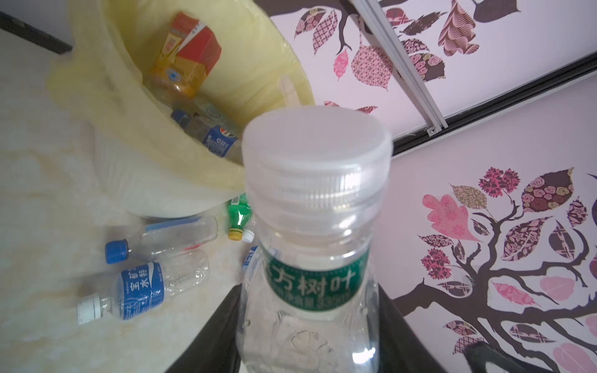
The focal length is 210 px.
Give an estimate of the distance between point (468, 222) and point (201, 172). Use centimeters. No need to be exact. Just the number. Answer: 75
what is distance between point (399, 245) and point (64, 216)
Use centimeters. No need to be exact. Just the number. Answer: 84
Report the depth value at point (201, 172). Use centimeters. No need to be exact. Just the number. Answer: 19
